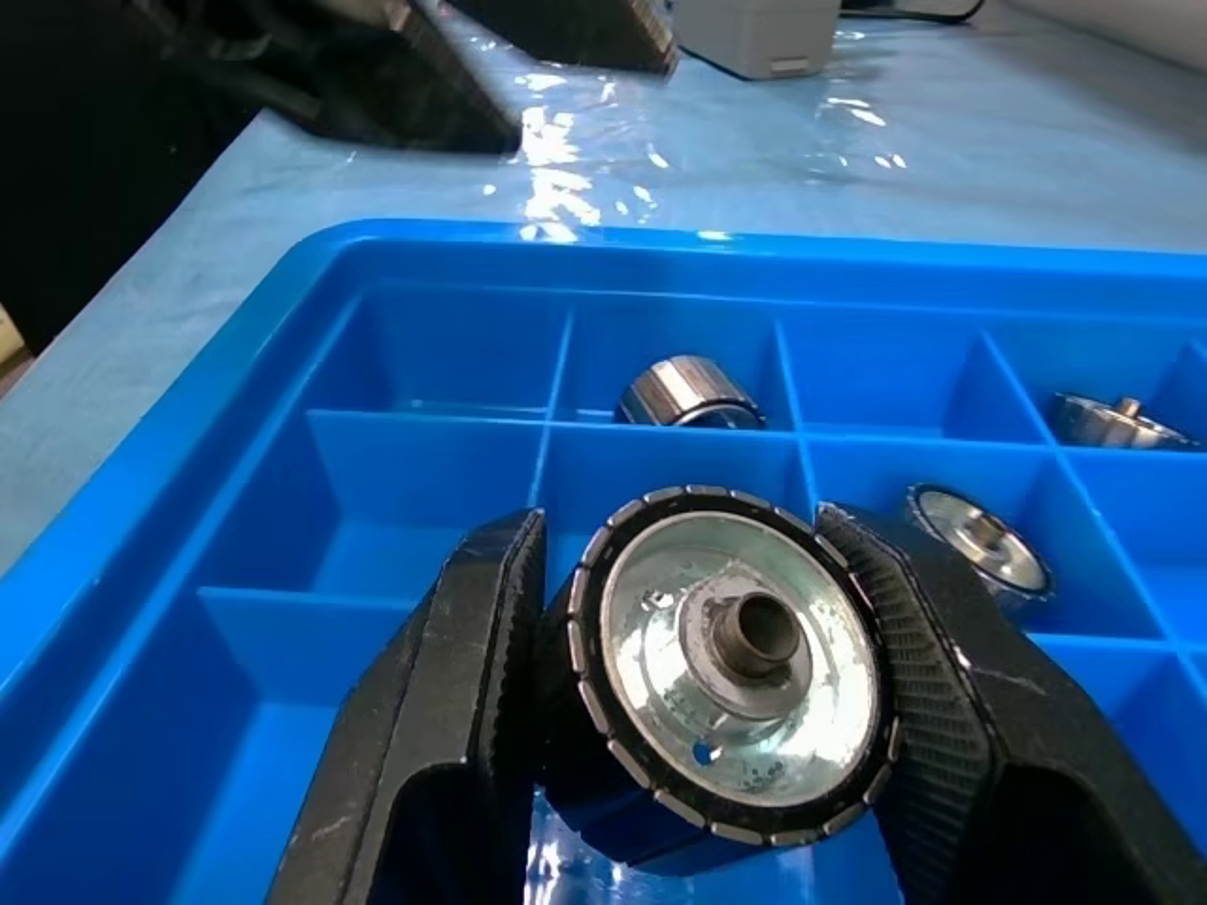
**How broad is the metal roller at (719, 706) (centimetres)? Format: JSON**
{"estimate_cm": 3.6}

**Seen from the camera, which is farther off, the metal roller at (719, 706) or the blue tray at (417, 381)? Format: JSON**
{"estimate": "blue tray"}

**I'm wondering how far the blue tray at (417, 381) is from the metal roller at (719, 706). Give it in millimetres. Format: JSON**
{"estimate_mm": 163}

